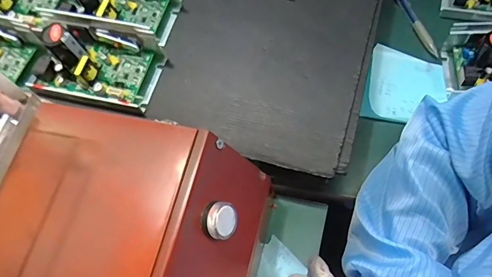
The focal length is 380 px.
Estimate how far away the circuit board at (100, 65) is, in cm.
39.5
